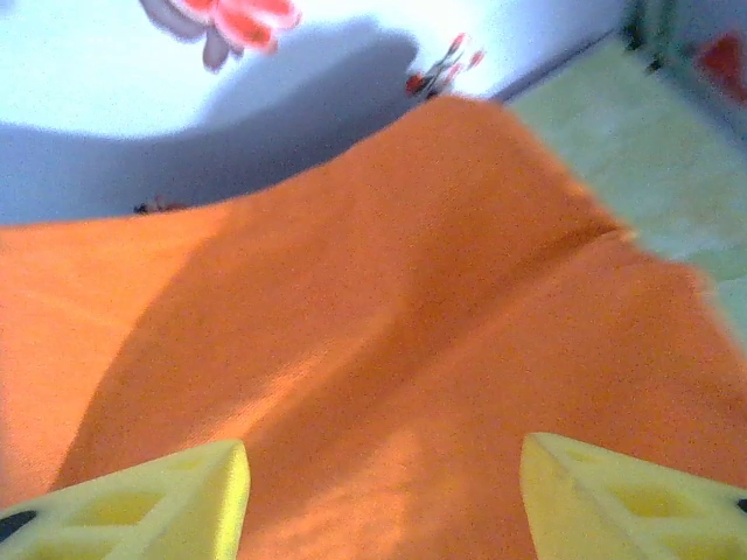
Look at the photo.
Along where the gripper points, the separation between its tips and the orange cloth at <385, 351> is 108 millimetres.
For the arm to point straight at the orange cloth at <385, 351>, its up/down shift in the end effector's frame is 46 millimetres down.
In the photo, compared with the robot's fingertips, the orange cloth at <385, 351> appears higher.
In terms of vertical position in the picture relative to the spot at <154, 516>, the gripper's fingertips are further up.
